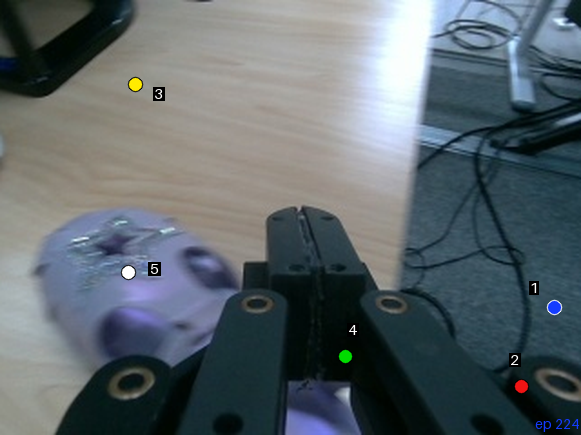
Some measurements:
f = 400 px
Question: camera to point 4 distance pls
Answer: The scene depth at point 4 is 80 mm.

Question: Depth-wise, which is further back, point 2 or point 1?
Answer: Of point 2 and point 1, the more distant from the viewpoint is point 1.

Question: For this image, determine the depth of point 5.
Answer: Point 5 has a depth from the camera of 143 mm.

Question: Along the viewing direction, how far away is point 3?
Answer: In this image, the depth of point 3 is roughly 312 mm.

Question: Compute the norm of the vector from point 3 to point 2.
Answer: The actual distance between point 3 and point 2 is close to 329 mm.

